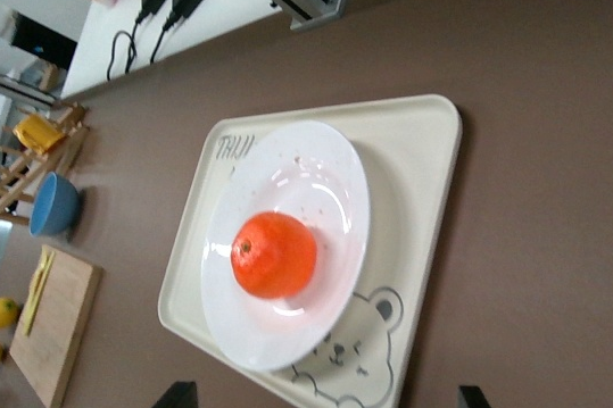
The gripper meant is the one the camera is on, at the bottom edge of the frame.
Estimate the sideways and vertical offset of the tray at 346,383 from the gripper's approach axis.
It's 0.002 meters right and 0.077 meters down.
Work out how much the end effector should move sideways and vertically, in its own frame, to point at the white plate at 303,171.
It's 0.041 meters left and 0.090 meters up.
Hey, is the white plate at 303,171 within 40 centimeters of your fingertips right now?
Yes.
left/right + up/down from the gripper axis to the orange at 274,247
Go 0.057 meters left and 0.027 meters up.
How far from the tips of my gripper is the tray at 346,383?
Roughly 0.189 meters.
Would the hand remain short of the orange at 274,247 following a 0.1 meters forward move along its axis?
Yes.
